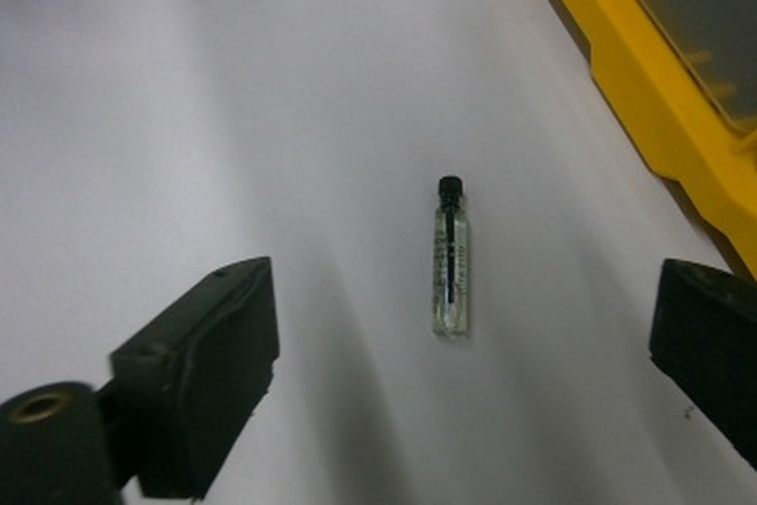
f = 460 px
Longest side of the vial — how long? Roughly is fine.
=> ~52 mm
Say the depth of the vial. Roughly is fine.
=> ~145 mm
Give me the depth of the black cap. Roughly is fine.
=> ~151 mm
